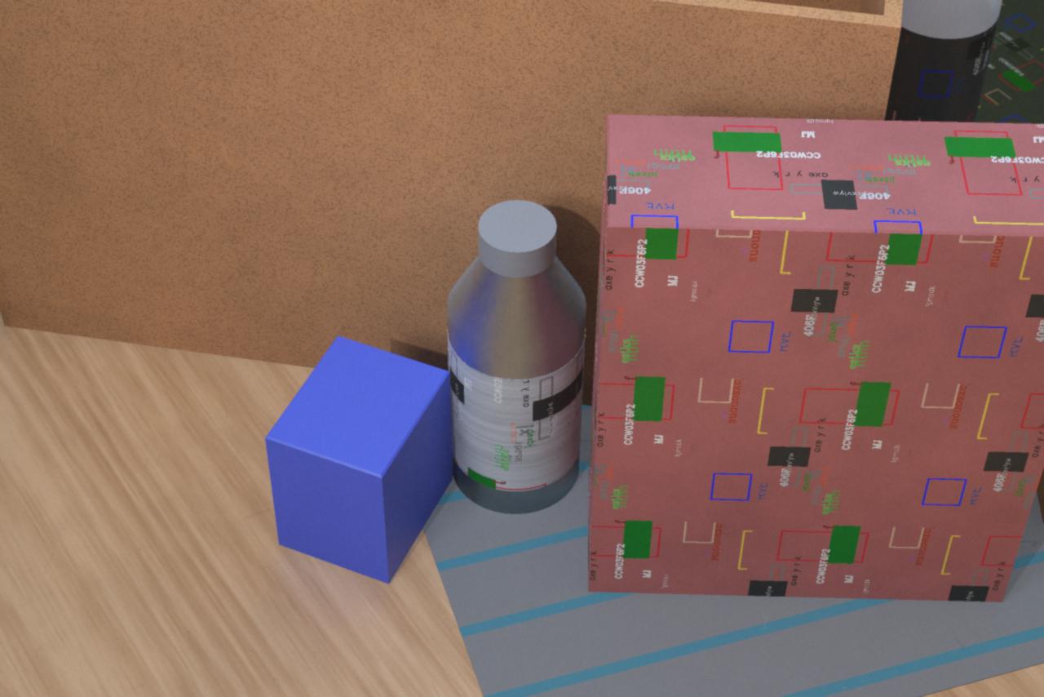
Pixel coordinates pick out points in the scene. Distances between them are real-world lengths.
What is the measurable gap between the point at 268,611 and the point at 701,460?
0.189 metres

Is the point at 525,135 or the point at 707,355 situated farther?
the point at 525,135

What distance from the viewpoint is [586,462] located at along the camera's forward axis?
2.737 feet

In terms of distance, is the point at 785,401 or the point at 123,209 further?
the point at 123,209

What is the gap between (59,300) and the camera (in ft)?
2.858

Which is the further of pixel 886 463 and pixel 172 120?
pixel 172 120

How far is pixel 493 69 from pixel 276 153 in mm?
106

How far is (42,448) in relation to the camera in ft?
2.750

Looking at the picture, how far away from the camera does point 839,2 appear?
98.5cm

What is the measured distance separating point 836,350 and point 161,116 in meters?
0.293

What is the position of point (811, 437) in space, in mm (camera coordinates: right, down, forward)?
(108, 33, 714)

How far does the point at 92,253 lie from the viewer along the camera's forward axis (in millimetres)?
845

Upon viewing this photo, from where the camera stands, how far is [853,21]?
0.691 metres

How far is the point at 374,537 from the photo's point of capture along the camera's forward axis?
30.22 inches

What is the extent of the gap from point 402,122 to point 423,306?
3.96 inches

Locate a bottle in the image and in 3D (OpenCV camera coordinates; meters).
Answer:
(516, 365), at (-0.002, 0.007, 0.749)

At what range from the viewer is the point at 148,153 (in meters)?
0.797

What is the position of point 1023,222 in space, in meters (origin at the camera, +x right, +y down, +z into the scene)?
(0.168, -0.042, 0.644)
